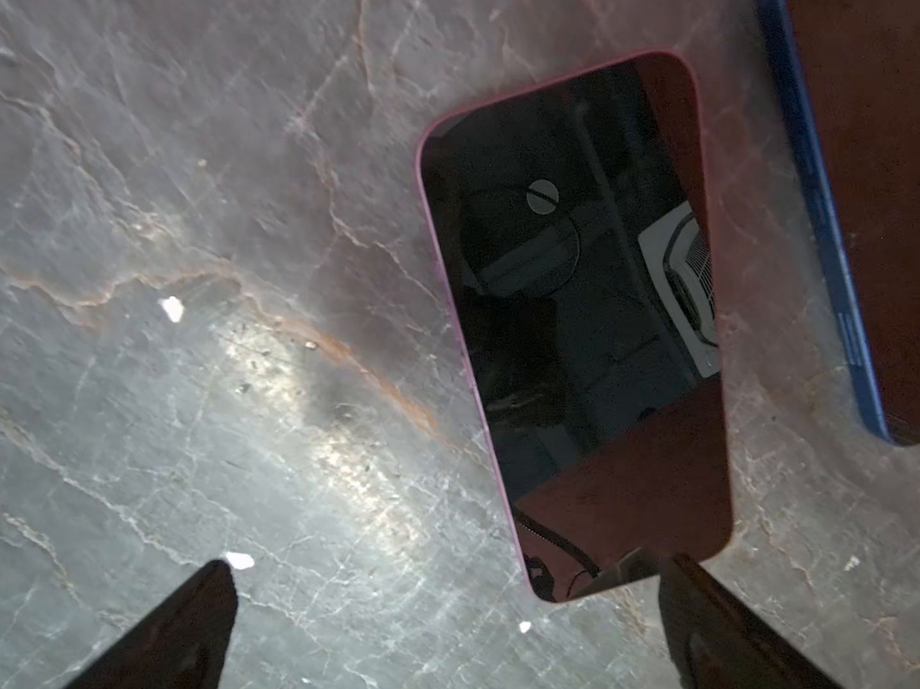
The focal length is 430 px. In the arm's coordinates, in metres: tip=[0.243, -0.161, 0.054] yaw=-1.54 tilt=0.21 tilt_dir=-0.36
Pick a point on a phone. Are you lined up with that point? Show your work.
Phone: pixel (561, 173)
Spot straight below the gripper: (436, 462)
Error right in the picture ≈ 0.032 m
Error up in the picture ≈ 0.081 m
Picture right, in the arm's axes = (cos(yaw), sin(yaw)) = (cos(-1.54), sin(-1.54)) = (0.031, -1.000)
Picture up, in the arm's axes = (-sin(yaw), cos(yaw)) = (1.000, 0.031)
Move = error right × picture right + error up × picture up = 0.032 × (0.031, -1.000) + 0.081 × (1.000, 0.031) = (0.082, -0.029) m
New position = tip + move = (0.243, -0.161) + (0.082, -0.029) = (0.325, -0.190) m
Length of the move = √(0.082² + (-0.029)²) = 0.087 m
Lined up (within 0.02 m)? 0.087 ≥ 0.02, so no
